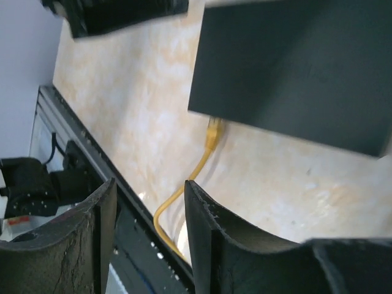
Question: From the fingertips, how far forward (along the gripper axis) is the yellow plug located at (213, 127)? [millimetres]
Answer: approx. 99 millimetres

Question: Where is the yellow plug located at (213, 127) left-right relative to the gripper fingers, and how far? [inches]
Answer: 2.3 inches to the right

